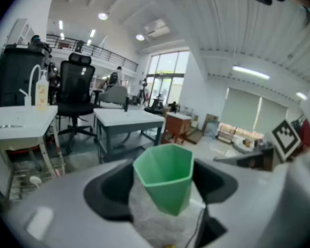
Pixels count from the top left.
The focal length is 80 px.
The camera is separated from pixel [123, 48] by 462.2 centimeters.
In camera coordinates, pixel [219, 140] has a depth of 310.9 centimeters.
The direct distance between pixel [115, 101] and pixel [123, 48] works out to 639.3 centimeters.
The camera sees pixel [129, 126] at a depth of 67.4 centimeters.
